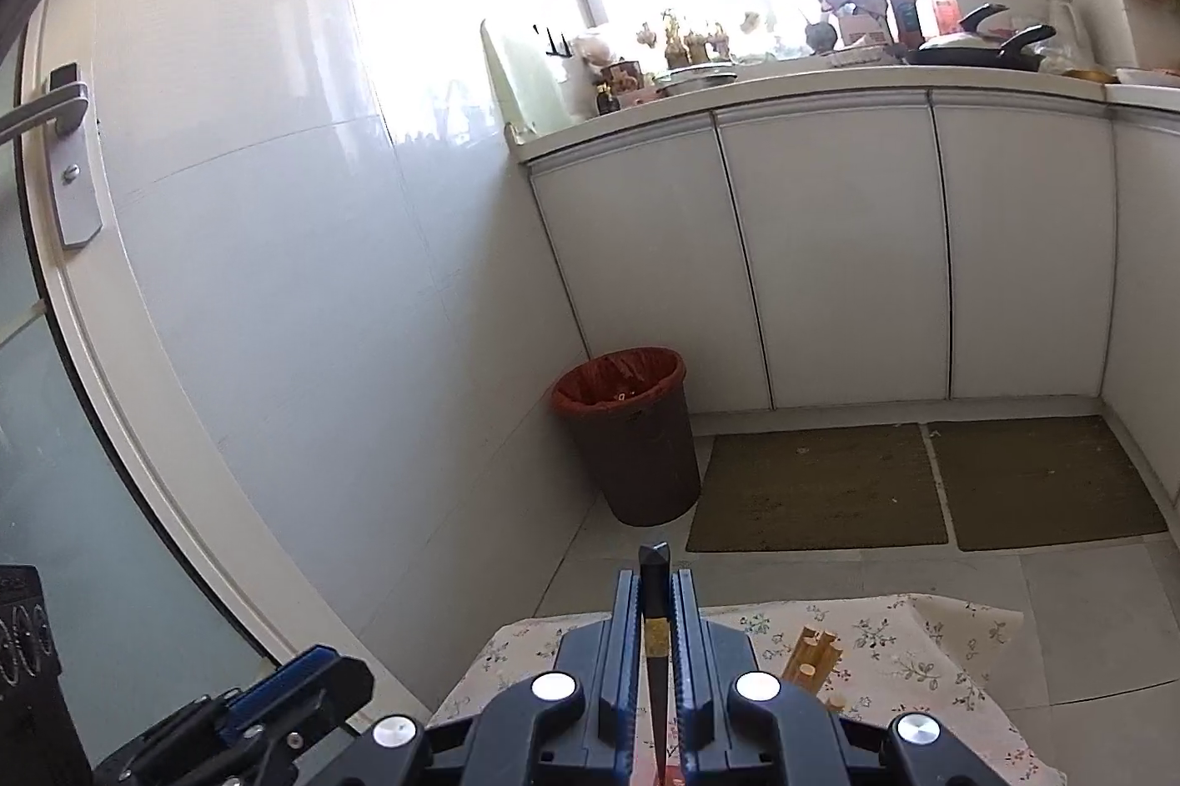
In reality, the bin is 22.9 cm wide.
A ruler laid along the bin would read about 37.1 cm.
